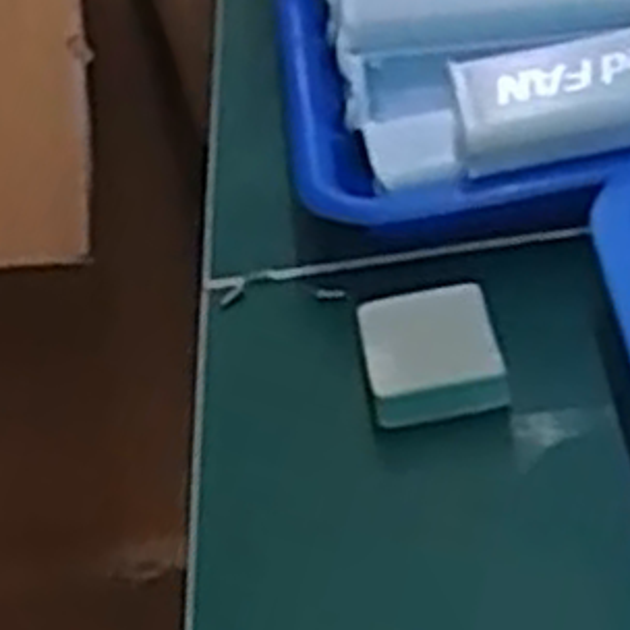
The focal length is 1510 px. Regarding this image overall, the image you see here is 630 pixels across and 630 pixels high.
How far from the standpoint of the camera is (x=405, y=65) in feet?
1.72

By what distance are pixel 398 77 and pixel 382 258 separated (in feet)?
0.26

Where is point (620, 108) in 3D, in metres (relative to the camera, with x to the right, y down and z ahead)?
(0.094, -0.064, 0.459)

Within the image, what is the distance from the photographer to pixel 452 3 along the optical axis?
532 mm

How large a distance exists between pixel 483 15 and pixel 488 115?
2.75 inches

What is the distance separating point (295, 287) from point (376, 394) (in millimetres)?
76

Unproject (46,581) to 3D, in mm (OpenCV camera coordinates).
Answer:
(-151, 150, 867)

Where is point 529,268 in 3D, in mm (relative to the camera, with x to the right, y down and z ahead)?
(68, -15, 478)

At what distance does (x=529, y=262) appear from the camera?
481mm

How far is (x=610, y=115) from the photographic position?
45.9 centimetres

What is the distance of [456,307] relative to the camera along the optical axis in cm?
44.9

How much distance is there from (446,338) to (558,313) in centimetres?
4.0

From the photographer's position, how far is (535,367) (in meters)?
0.44

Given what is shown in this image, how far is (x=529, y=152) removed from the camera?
0.46m

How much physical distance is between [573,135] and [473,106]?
3.3 cm

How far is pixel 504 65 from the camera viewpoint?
46.9 centimetres

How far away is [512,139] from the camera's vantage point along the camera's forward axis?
46.2 cm
